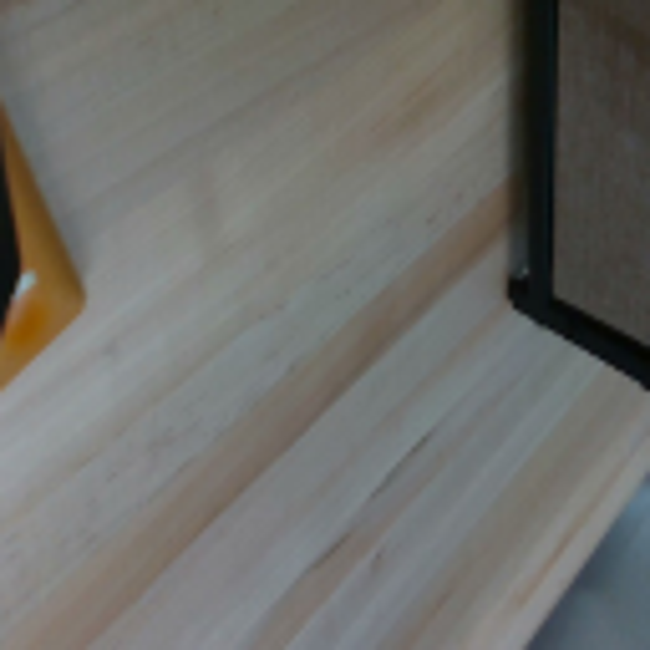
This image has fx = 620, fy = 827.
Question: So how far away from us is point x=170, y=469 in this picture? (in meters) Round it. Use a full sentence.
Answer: The z-distance from the camera to point x=170, y=469 is 0.33 meters.

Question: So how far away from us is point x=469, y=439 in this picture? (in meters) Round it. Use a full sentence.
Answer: The z-distance from the camera to point x=469, y=439 is 0.49 meters.

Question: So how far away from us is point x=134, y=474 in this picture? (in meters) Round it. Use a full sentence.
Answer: The z-distance from the camera to point x=134, y=474 is 0.31 meters.

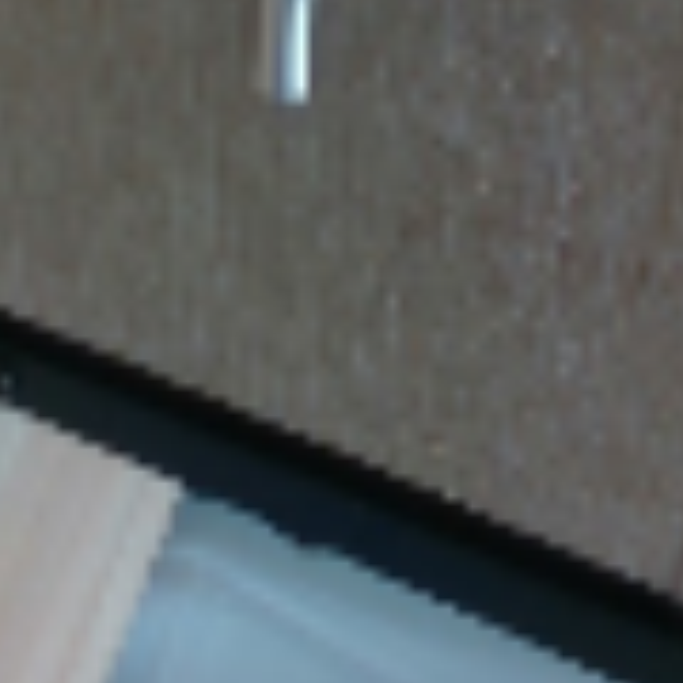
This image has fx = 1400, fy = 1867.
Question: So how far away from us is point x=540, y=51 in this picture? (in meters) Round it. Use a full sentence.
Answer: The z-distance from the camera to point x=540, y=51 is 0.25 meters.

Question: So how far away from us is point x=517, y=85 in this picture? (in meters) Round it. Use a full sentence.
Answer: The z-distance from the camera to point x=517, y=85 is 0.26 meters.

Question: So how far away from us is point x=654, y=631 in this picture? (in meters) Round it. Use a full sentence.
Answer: The z-distance from the camera to point x=654, y=631 is 0.31 meters.

